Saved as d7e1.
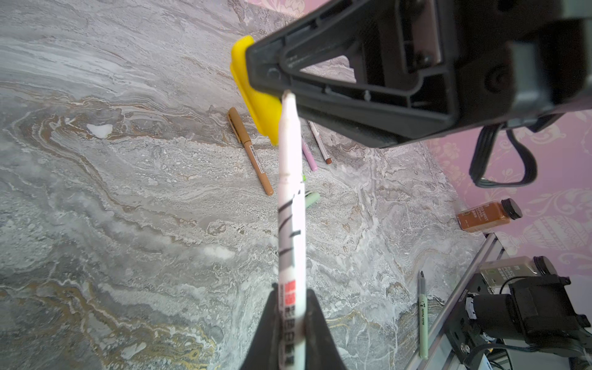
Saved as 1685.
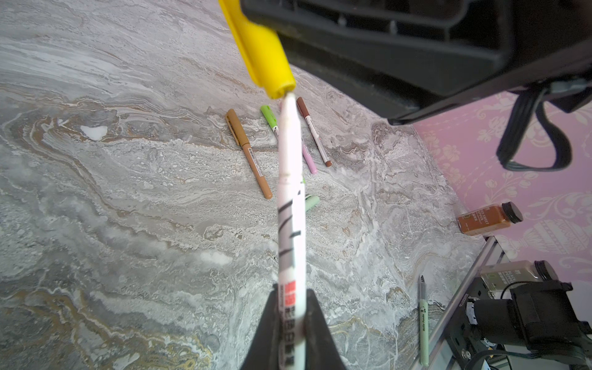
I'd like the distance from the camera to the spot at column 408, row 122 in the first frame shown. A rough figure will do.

8 cm

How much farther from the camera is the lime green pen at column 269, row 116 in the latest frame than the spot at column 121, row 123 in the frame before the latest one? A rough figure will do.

10 cm

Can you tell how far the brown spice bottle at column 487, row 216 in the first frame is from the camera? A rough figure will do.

47 cm

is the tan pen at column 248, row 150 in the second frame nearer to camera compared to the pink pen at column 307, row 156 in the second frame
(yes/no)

yes

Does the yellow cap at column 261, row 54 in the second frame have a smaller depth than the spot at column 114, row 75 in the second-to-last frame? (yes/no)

yes

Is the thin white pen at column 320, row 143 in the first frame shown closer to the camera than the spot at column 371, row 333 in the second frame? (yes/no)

no

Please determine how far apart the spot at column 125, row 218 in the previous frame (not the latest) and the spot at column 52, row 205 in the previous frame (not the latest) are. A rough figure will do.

5 cm

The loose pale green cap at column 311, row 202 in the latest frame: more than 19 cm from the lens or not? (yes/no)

yes

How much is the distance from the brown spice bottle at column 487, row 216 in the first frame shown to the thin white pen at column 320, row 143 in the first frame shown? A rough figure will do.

43 cm

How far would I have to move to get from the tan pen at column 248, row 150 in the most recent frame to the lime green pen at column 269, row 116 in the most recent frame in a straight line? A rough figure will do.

8 cm

